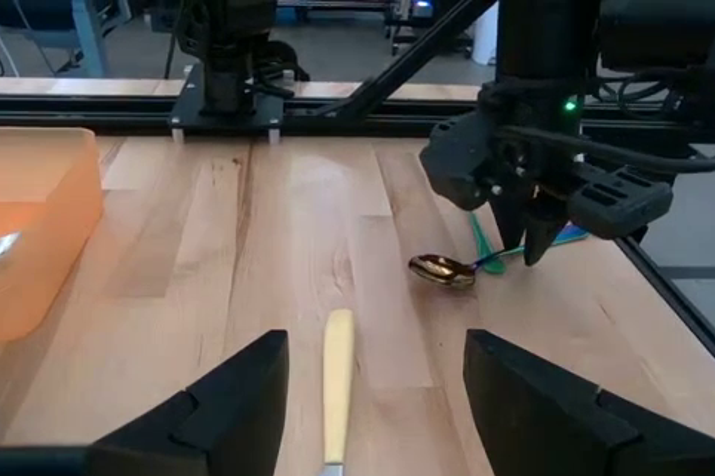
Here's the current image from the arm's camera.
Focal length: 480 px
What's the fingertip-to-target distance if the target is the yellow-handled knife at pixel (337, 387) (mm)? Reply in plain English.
The yellow-handled knife at pixel (337, 387) lies roughly 185 millimeters from the fingertips.
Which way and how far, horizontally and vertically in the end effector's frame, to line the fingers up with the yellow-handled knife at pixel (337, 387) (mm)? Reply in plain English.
To center the yellow-handled knife at pixel (337, 387) on the tool axis, the gripper moves 9 millimeters to the left and 108 millimeters down.
